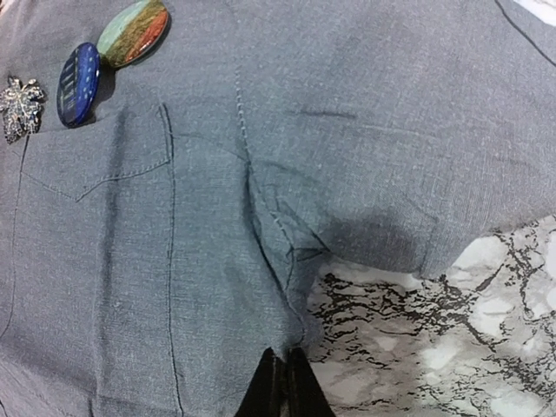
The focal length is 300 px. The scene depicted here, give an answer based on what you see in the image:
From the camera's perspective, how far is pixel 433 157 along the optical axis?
87 mm

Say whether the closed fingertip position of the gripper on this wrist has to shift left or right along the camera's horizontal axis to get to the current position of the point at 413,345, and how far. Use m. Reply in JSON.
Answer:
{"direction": "right", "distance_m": 0.047}

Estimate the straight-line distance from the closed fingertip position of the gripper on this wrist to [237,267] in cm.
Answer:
3.6

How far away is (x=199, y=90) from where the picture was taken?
11.2 centimetres

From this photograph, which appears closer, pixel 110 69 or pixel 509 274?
pixel 509 274

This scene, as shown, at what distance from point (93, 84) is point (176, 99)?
43mm

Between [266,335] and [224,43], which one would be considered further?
[224,43]

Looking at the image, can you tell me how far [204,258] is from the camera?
10.1 cm

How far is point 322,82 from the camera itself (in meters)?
0.10

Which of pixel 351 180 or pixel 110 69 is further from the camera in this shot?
pixel 110 69

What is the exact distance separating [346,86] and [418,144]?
0.03 metres

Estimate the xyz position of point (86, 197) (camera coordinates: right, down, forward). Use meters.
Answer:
(-0.085, -0.004, 0.112)

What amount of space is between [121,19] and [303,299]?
161 mm

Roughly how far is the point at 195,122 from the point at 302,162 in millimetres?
46

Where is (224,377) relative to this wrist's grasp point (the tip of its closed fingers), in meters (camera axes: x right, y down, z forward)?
(-0.021, 0.008, 0.000)

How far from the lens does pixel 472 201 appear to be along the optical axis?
0.263 ft

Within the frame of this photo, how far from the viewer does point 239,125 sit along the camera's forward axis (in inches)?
4.12

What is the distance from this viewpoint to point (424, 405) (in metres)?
0.09

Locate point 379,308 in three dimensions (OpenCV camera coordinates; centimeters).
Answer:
(3.4, 3.5, 9.4)

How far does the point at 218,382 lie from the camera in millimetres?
93

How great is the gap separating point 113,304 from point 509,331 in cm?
15.9

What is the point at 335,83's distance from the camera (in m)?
0.10

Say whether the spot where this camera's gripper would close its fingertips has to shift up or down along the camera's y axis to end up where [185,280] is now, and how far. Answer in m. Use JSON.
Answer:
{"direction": "up", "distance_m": 0.026}

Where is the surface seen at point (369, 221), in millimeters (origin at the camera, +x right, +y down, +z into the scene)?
(27, 4, 86)

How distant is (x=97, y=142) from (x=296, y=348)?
11.8 cm
